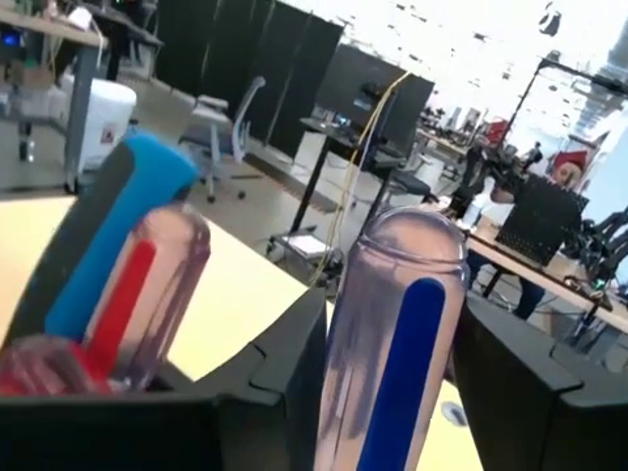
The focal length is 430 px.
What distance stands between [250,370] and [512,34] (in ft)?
12.388

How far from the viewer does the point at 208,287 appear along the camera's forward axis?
1058 millimetres

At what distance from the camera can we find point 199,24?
143.90 inches

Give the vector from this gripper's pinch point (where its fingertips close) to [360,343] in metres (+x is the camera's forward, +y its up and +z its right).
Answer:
(-0.015, -0.005, -0.011)

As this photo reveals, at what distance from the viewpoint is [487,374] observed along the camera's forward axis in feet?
0.256

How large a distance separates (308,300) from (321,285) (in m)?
2.065

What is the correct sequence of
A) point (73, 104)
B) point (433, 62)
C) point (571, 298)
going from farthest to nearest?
point (433, 62), point (73, 104), point (571, 298)

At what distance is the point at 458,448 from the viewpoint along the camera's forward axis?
2.650 feet

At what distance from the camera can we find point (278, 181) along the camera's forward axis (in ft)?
11.465

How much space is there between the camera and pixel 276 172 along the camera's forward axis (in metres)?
3.534

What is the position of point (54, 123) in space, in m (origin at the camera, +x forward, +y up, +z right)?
(2.858, 0.719, -1.658)

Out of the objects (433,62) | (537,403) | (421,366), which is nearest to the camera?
(537,403)

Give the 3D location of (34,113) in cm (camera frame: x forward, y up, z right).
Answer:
(267.7, 73.4, -166.5)

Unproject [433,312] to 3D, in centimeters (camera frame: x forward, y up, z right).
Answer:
(8.8, -1.6, 2.6)

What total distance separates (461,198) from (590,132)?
166.5 centimetres

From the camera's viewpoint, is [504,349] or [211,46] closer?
[504,349]

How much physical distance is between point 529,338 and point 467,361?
0.019 metres

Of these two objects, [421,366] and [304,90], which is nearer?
[421,366]

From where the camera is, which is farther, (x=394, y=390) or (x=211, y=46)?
(x=211, y=46)

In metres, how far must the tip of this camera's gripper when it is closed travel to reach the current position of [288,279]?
1.140

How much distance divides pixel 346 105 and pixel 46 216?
1.631m

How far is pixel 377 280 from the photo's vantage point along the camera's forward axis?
0.091 meters

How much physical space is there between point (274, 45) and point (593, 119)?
8.246 feet

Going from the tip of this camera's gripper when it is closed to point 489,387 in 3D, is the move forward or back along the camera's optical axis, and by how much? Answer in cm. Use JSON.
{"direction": "back", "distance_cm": 3.0}

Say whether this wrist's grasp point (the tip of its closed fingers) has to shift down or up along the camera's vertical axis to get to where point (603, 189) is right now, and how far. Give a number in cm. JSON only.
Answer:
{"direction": "up", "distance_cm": 35.0}

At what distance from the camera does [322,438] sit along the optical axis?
95mm

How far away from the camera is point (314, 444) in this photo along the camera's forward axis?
0.086 metres
